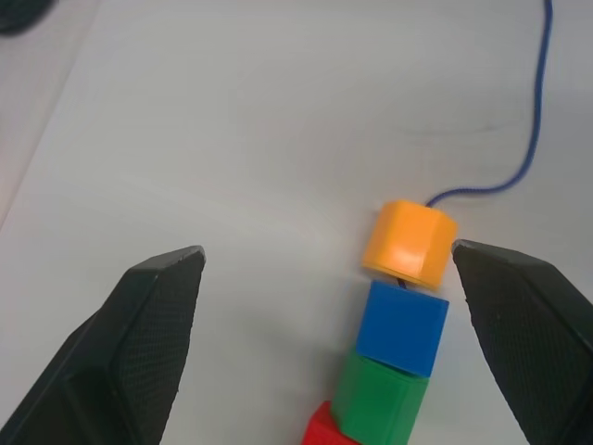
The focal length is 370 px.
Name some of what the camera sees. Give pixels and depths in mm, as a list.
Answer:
- coloured blocks [400,337]: 159 mm

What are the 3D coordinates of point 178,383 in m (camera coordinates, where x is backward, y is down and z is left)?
(-0.082, 0.037, 0.027)

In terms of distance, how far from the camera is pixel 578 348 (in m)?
0.059

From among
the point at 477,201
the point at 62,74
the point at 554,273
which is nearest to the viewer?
the point at 554,273

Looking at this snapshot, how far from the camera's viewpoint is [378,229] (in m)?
0.194

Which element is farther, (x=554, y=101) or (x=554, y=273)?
(x=554, y=101)

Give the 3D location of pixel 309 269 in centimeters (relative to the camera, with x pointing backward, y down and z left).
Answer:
(-20.9, 2.7, -0.8)

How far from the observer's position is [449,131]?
20.2 centimetres

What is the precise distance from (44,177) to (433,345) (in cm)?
32.6

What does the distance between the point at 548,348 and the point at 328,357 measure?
143 mm

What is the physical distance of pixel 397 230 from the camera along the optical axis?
182 mm

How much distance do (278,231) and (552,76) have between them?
0.172 meters

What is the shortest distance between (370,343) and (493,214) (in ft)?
0.300

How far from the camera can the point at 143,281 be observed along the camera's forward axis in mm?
71

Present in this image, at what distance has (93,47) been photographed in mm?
320

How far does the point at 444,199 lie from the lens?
0.637ft

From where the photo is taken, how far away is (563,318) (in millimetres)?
62

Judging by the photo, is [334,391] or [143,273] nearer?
[143,273]
